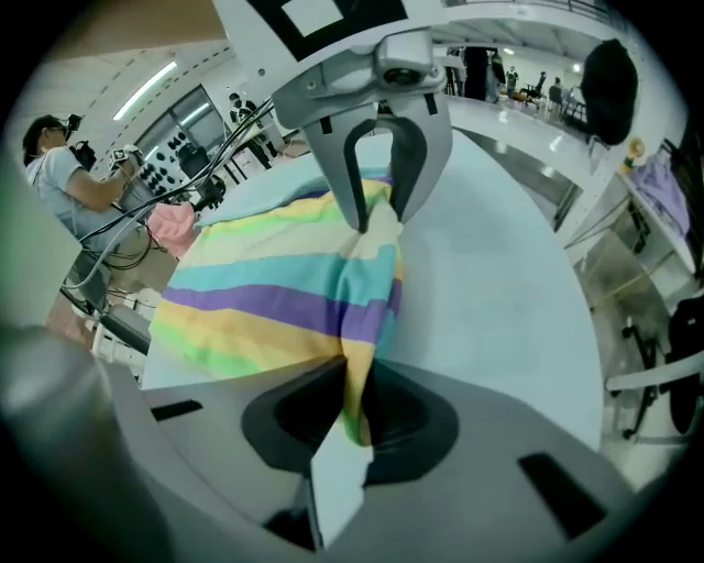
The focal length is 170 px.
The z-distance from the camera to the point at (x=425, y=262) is 14.4 centimetres.
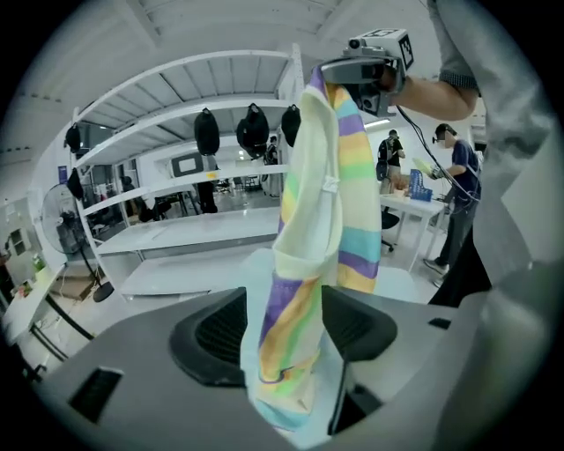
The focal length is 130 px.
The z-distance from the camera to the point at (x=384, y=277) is 35.8 centimetres.
